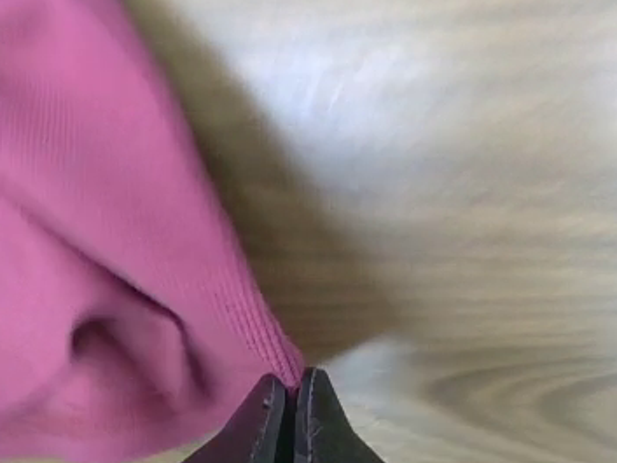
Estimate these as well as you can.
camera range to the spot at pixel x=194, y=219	0.182 m
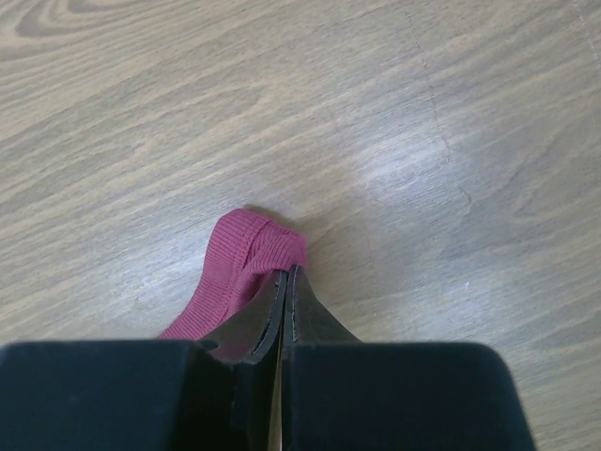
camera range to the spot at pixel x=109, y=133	0.185 m
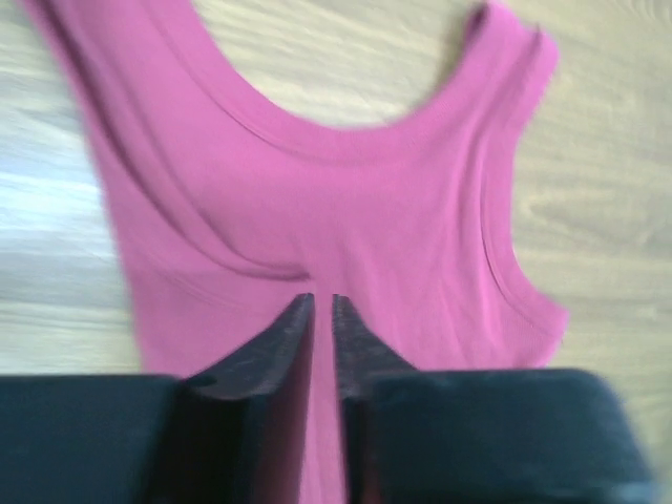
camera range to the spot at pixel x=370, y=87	0.240 m
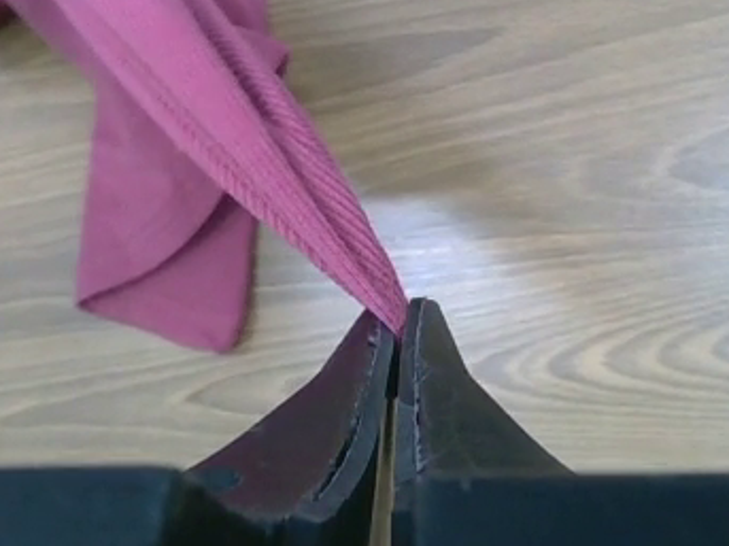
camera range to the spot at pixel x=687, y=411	0.302 m
